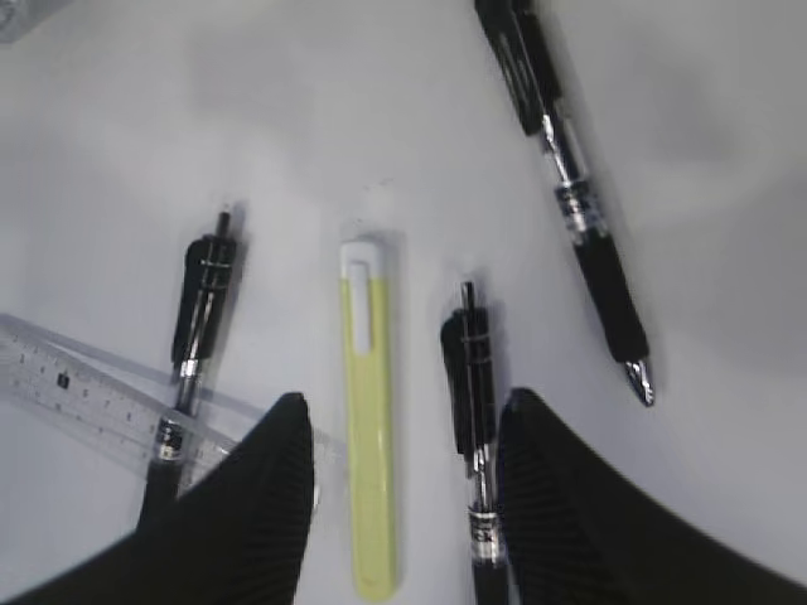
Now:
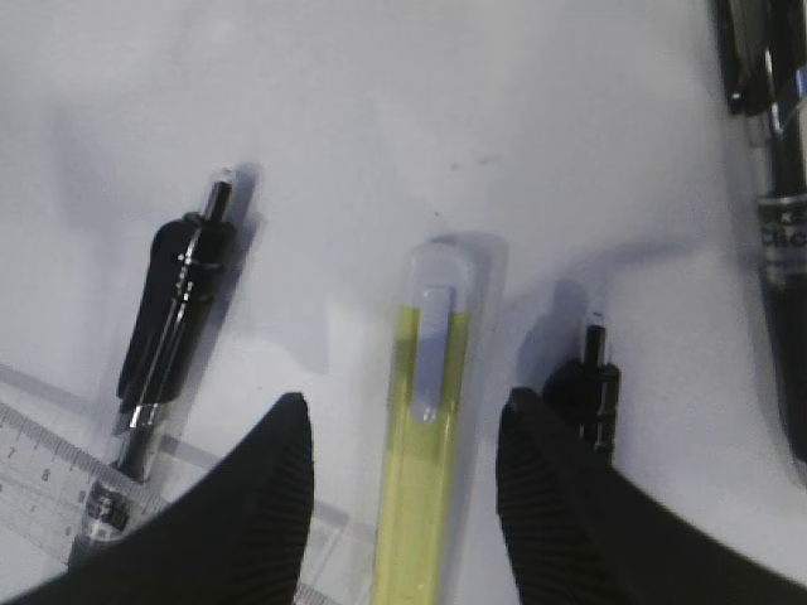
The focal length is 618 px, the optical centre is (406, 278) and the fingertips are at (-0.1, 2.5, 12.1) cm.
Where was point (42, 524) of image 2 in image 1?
[128, 452]
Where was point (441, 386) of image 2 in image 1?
[370, 330]
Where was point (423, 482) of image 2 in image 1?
[369, 400]
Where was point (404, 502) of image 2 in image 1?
[359, 417]
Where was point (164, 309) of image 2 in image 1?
[195, 297]
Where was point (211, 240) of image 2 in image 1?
[221, 249]
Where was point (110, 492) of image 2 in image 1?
[169, 423]
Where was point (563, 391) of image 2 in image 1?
[450, 325]
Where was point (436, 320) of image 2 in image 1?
[360, 286]
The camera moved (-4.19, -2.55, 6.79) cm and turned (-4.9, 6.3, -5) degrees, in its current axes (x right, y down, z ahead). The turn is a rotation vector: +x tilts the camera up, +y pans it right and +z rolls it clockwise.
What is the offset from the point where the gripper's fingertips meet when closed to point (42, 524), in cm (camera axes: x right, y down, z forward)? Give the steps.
Same point in image 1: (128, 452)
Lens distortion: small
With the camera's turn undone = (128, 452) rotated by (4.9, -6.3, 5) degrees = (35, 376)
Parallax in y = 376 - 524 = -148 px
Pixels from centre = 376 - 278 = 98 px
Depth = (focal length · move down - pixels from centre · move ahead) / parallax = (618 · (-2.55) - 98 · 6.79) / (-148) = (-1575.9 - 665.42) / (-148) = -2241.32 / (-148) = 15.1 cm
Right of the camera = (x - centre x) · depth / focal length = (42 - 406) · 15.1 / 618 = -8.9 cm
Down from the camera = (y - centre y) · depth / focal length = (524 - 278) · 15.1 / 618 = 6.0 cm
From the fingertips = (right, down, depth) - fingertips = (-8.9, 6.0, 15.1) - (-0.1, 2.5, 12.1) = (-8.8, 3.5, 3.0) cm
Between the fingers? no
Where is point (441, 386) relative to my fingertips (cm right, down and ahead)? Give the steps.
Same point in image 1: (370, 330)
Lens distortion: small
With the camera's turn undone = (370, 330) rotated by (4.9, -6.3, 5) degrees = (299, 271)
Parallax in x = 299 - 441 = -142 px
Pixels from centre = 299 - 406 = -107 px
Depth = (focal length · move right - pixels from centre · move ahead) / parallax = (618 · (-4.19) - (-107) · 6.79) / (-142) = (-2589.42 - (-726.53)) / (-142) = -1862.89 / (-142) = 13.1 cm
Right of the camera = (x - centre x) · depth / focal length = (441 - 406) · 13.1 / 618 = 0.7 cm
Down from the camera = (y - centre y) · depth / focal length = (386 - 278) · 13.1 / 618 = 2.3 cm
From the fingertips = (right, down, depth) - fingertips = (0.7, 2.3, 13.1) - (-0.1, 2.5, 12.1) = (0.8, -0.2, 1.0) cm
Between the fingers? maybe
